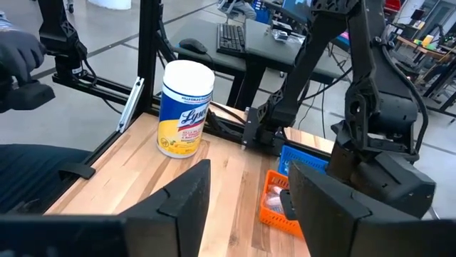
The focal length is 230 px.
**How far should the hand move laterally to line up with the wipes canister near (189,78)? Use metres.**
0.089 m to the left, more or less.

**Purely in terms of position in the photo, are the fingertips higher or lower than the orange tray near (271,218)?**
In the photo, the fingertips appear higher than the orange tray near (271,218).

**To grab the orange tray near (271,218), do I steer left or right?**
Right, I think.

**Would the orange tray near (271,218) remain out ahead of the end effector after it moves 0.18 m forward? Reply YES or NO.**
YES

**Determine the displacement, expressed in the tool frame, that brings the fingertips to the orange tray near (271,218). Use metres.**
It's 0.076 m to the right, 0.273 m down and 0.276 m forward.

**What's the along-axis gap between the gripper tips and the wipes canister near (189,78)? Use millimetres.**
Roughly 369 mm.

